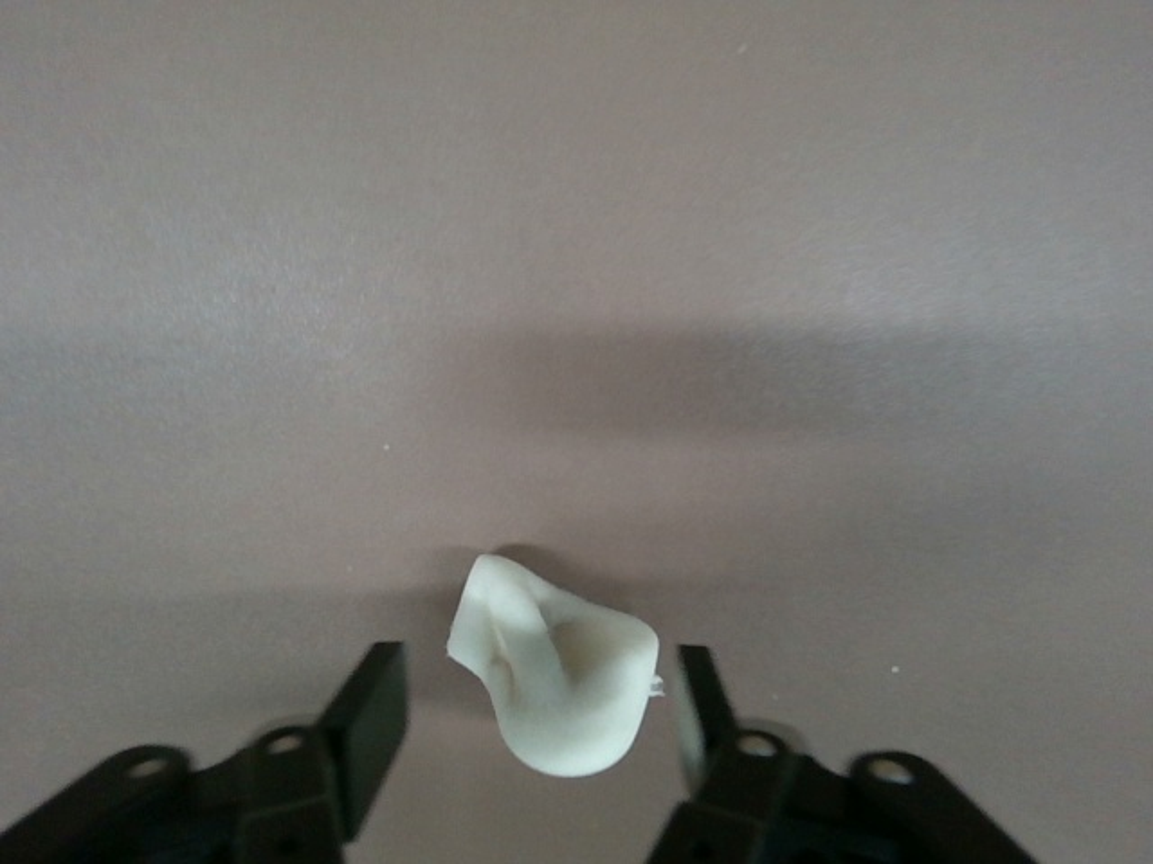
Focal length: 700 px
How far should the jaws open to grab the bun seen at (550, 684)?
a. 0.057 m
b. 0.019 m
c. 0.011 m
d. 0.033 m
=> a
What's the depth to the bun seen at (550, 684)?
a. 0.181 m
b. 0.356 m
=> a
